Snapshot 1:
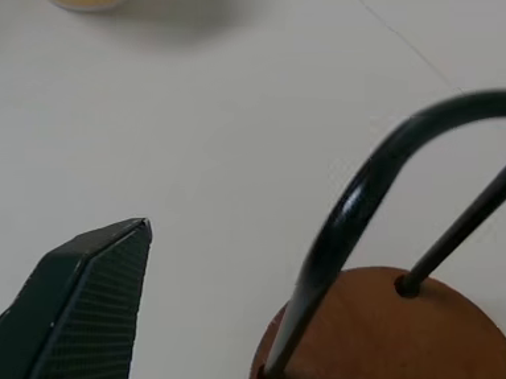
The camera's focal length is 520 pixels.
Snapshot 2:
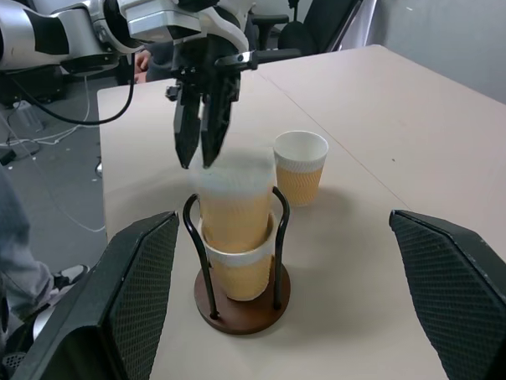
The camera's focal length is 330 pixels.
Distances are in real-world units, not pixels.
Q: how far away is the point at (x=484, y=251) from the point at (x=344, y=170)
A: approximately 462 millimeters
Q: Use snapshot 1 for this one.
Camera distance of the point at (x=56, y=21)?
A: approximately 276 millimeters
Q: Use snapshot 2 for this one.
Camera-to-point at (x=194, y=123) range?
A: approximately 325 millimeters
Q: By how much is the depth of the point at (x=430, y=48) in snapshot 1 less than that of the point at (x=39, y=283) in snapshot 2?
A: 822 millimeters
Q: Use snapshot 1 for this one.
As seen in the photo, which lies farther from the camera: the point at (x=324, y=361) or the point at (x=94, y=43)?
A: the point at (x=94, y=43)
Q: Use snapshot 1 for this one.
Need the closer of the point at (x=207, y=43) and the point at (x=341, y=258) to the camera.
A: the point at (x=341, y=258)
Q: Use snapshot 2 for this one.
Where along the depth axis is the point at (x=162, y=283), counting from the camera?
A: approximately 86 millimeters
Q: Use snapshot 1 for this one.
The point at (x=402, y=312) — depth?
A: approximately 186 millimeters
